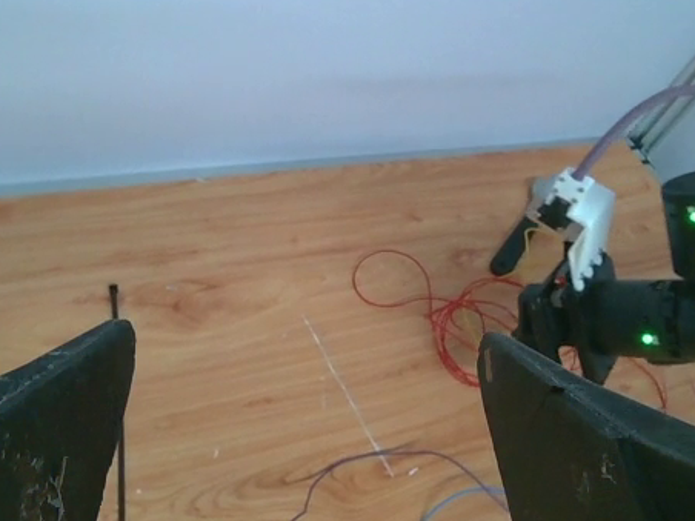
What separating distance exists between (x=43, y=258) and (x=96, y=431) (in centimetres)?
46.8

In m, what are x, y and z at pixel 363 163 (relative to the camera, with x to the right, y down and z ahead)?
(0.018, -0.115, 0.721)

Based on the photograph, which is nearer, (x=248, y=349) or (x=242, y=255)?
(x=248, y=349)

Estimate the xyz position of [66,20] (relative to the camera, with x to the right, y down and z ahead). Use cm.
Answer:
(-22.9, -19.6, 47.3)

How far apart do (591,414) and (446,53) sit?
0.629 m

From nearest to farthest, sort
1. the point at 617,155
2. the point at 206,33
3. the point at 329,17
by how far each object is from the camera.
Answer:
the point at 206,33 → the point at 329,17 → the point at 617,155

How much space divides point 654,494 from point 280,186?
608 millimetres

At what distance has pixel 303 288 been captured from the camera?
1.939ft

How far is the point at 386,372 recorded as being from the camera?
0.559 meters

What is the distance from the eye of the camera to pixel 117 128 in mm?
581

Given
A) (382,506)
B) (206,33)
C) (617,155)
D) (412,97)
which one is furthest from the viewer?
(617,155)

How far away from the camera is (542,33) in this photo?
697 mm

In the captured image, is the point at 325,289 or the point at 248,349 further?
the point at 325,289

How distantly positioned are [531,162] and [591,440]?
0.765 meters

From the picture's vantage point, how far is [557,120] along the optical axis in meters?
0.851

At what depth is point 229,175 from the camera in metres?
0.653

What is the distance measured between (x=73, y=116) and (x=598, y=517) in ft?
1.884

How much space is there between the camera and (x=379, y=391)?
0.546 meters

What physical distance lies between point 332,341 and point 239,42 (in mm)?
293

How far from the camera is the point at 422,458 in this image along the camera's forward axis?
51.8cm

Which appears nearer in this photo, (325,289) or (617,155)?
(325,289)

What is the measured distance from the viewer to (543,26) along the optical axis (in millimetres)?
690

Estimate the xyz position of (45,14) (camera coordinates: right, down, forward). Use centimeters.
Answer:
(-24.2, -19.7, 46.2)
